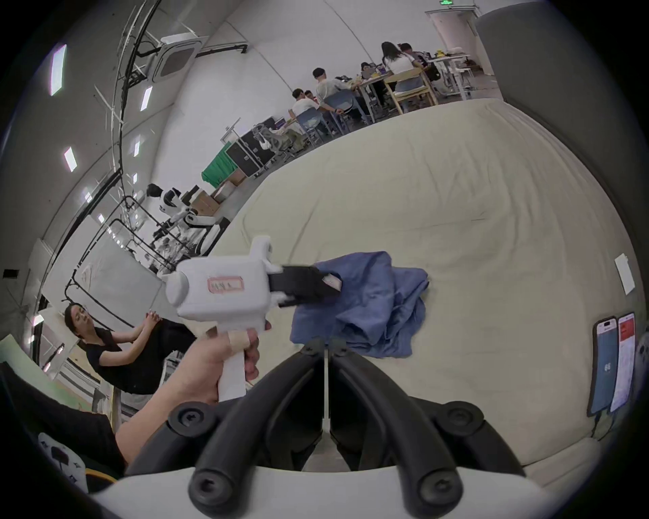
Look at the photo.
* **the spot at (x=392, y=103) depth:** 3.004 metres
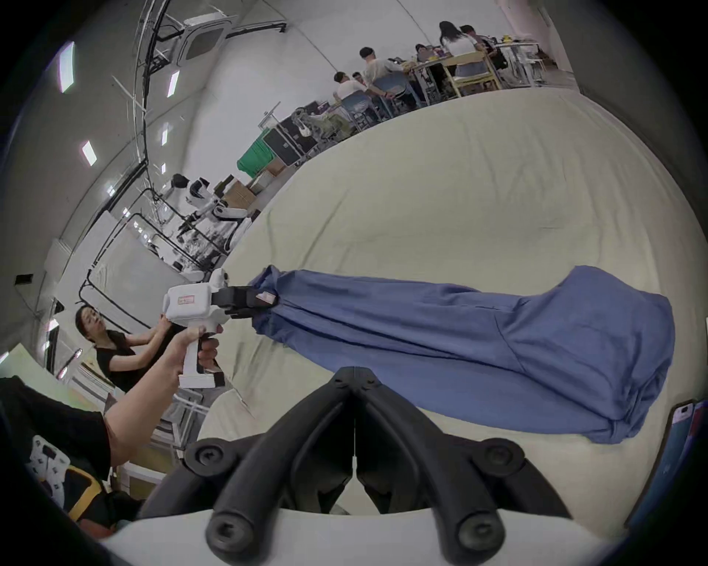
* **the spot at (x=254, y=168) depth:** 7.328 metres
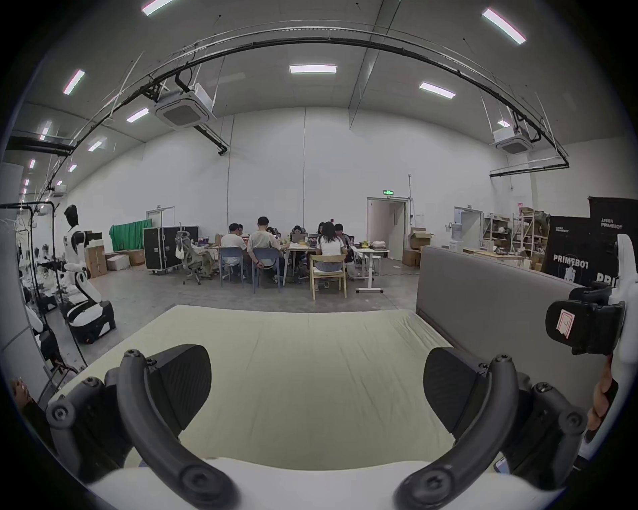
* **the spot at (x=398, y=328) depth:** 1.098 metres
